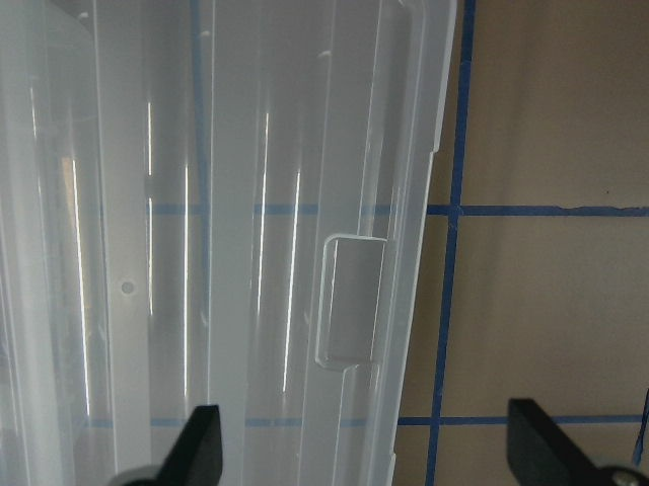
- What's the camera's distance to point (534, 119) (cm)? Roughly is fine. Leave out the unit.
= 44
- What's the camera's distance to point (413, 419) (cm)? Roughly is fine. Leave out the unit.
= 52
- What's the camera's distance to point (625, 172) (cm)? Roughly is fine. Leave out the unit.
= 46
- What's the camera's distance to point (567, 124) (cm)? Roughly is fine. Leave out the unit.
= 44
